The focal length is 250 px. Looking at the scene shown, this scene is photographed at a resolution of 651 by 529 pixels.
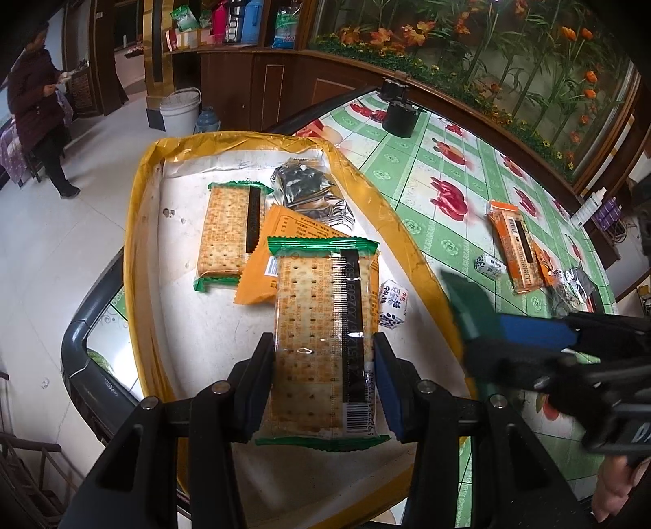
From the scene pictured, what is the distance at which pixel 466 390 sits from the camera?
15.8cm

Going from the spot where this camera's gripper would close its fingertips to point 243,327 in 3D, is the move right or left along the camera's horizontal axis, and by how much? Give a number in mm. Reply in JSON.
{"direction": "left", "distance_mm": 51}

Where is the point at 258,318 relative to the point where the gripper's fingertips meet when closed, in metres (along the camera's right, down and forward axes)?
(-0.043, -0.005, 0.029)

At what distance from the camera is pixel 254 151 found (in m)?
0.227

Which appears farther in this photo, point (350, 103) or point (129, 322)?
point (350, 103)

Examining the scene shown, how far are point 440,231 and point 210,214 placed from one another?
9.28 inches

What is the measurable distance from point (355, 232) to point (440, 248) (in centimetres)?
9.8

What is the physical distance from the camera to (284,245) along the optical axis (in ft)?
0.430

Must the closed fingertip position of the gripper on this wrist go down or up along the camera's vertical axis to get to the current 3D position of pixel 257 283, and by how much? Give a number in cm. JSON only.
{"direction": "up", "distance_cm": 2.9}

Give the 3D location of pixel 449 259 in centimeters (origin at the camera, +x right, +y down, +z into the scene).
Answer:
(13.3, -1.5, 24.0)

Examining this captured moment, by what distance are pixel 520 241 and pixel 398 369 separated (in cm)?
28.1

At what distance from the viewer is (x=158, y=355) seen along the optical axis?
106 millimetres

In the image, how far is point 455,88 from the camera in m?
0.896

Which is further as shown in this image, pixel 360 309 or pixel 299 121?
pixel 299 121

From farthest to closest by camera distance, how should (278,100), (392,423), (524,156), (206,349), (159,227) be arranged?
(278,100)
(524,156)
(159,227)
(206,349)
(392,423)

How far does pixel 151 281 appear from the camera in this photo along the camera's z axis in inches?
5.17

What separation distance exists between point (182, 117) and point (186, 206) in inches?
66.93

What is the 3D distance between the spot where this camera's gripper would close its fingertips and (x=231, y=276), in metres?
0.070

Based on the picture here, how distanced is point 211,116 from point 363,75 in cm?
90.2

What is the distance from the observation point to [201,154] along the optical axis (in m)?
0.196

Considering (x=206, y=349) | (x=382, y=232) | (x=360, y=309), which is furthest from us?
(x=382, y=232)

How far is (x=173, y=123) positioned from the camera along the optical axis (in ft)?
4.224

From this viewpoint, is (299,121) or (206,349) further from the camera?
(299,121)

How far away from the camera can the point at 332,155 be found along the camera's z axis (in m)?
0.245

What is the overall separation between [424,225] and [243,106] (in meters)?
1.456

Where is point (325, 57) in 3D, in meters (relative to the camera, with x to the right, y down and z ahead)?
(0.011, -1.131, 0.950)

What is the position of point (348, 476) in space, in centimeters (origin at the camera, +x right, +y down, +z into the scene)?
(1.5, 12.6, 11.7)
